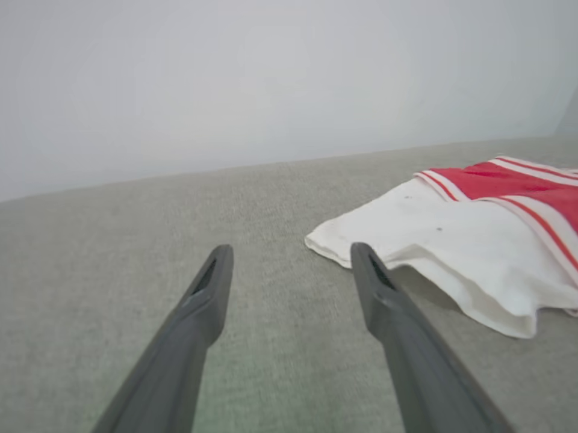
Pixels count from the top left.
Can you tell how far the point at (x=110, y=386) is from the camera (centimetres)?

13.7 cm.

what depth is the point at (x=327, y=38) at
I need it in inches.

14.5 in.

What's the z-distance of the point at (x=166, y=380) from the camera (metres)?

0.062 m.

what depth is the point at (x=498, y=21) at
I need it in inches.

16.0 in.

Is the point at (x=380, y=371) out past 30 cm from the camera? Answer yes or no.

No.

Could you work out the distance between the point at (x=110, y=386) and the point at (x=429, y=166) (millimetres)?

295 mm.

